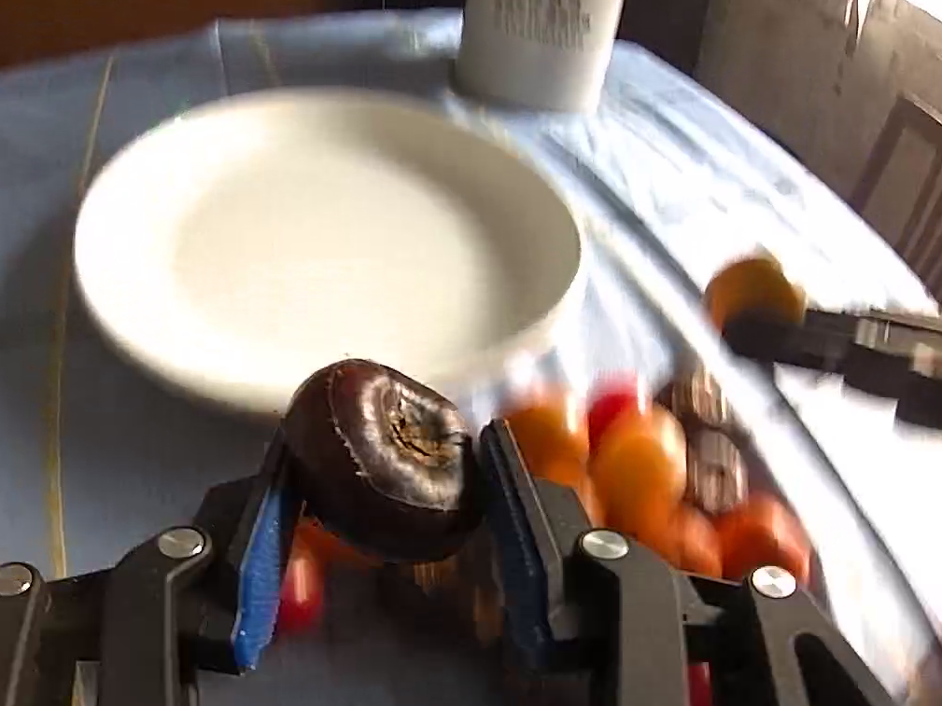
In this image, is the dark purple fruit at (380, 449) narrower than 8 cm? Yes or no?
yes

The dark purple fruit at (380, 449) and the red fruit at (302, 592): which one is nearer to the camera?
the dark purple fruit

How far does the white plate lie from the point of view of this shot? No need to be exact.
30 cm

